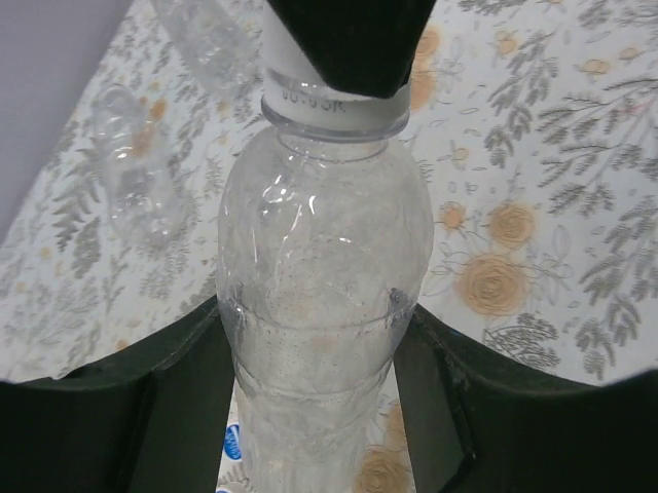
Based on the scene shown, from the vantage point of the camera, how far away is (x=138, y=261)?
420mm

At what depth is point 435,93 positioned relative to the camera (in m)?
0.31

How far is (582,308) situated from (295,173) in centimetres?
22.2

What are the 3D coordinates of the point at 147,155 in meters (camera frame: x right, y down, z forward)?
(-0.198, -0.108, 0.457)

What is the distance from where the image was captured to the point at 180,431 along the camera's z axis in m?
0.08

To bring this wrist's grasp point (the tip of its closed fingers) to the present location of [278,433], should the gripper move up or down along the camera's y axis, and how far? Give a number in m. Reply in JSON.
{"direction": "down", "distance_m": 0.040}

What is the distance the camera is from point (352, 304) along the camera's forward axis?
0.10 metres

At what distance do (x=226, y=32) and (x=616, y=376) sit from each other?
47.4 centimetres

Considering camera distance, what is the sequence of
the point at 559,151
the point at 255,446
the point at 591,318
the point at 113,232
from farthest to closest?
the point at 113,232, the point at 559,151, the point at 591,318, the point at 255,446

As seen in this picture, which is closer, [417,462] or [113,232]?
[417,462]

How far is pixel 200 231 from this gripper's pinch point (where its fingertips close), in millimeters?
269

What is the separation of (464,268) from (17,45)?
599 millimetres

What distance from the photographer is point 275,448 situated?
0.13 metres

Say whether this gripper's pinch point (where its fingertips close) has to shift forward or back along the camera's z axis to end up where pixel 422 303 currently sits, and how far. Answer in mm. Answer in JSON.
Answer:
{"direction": "forward", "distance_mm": 128}

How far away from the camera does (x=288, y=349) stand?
0.333 feet

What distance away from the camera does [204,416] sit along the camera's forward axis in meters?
0.10

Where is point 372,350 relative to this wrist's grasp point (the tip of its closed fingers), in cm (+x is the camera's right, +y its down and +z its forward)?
(1.5, 0.8, -4.4)

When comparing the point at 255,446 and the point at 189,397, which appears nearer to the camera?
the point at 189,397

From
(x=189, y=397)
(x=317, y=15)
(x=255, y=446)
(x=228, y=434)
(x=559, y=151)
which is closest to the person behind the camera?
(x=317, y=15)

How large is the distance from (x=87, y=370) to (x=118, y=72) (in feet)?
1.88

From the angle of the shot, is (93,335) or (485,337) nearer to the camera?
(485,337)

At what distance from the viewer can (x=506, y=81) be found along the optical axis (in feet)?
0.95

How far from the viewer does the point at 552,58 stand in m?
0.28

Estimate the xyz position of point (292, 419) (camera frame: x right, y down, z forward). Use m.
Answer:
(-0.008, 0.050, 0.119)

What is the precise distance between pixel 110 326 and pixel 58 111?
34.9 cm

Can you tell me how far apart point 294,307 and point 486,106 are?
26.2 cm

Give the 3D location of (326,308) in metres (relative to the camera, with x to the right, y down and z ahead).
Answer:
(0.001, 0.014, 0.096)
